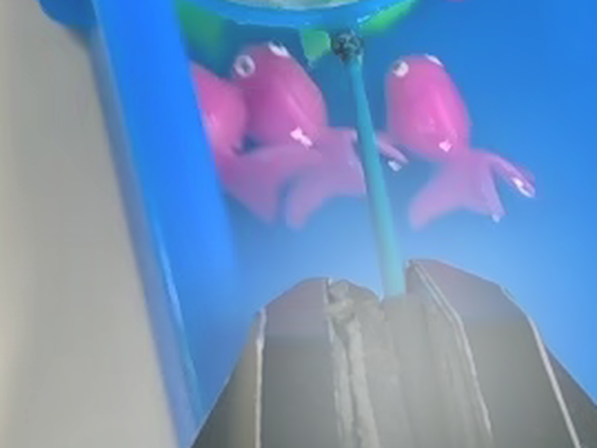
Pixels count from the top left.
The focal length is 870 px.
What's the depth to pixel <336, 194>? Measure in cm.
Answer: 18.5 cm
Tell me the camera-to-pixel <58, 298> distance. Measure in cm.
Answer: 17.2 cm
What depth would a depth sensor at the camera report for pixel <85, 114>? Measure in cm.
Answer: 18.8 cm
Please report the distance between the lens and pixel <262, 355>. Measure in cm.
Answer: 7.1 cm
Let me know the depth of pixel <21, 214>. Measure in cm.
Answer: 17.7 cm
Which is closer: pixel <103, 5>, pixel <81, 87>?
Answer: pixel <103, 5>
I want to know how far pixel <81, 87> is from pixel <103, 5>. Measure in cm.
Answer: 6.7 cm
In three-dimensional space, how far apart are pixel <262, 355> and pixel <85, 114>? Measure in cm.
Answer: 12.9 cm
